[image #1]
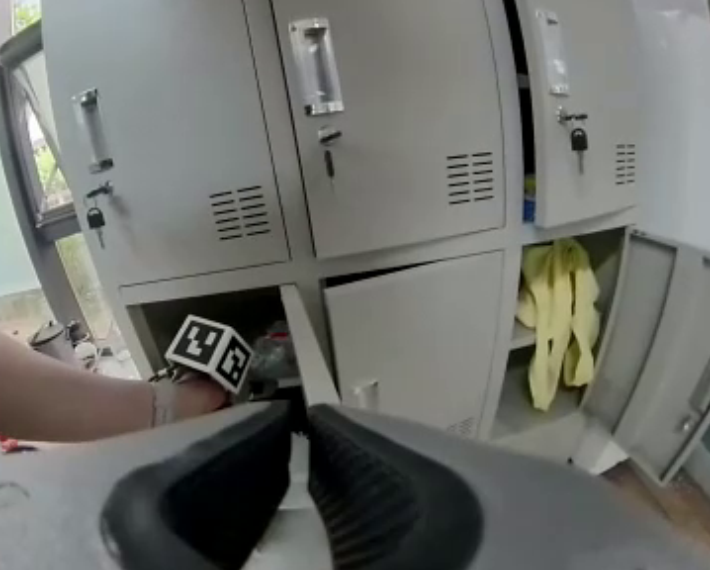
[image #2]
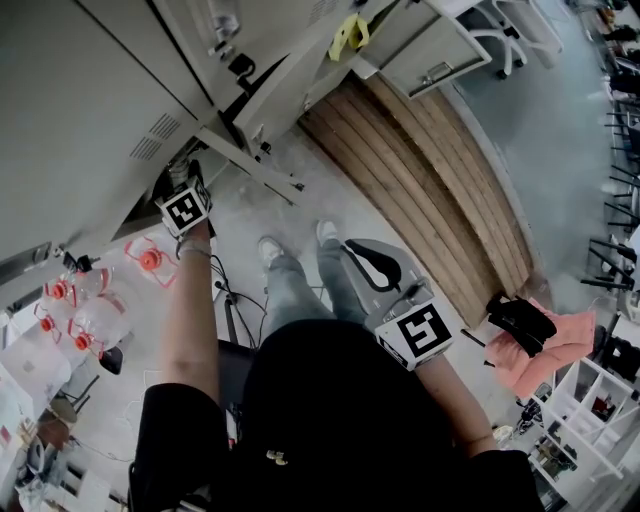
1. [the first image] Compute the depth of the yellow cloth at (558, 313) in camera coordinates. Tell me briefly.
It's 57 cm away.
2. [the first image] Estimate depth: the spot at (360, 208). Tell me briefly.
Roughly 35 cm from the viewpoint.
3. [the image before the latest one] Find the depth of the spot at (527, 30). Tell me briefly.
The depth is 28 cm.
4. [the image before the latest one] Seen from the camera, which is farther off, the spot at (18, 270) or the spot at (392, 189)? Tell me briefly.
It would be the spot at (18, 270).
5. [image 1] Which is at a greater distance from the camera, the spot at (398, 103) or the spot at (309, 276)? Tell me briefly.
The spot at (309, 276) is further away.
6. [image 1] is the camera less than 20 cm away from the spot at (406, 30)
no
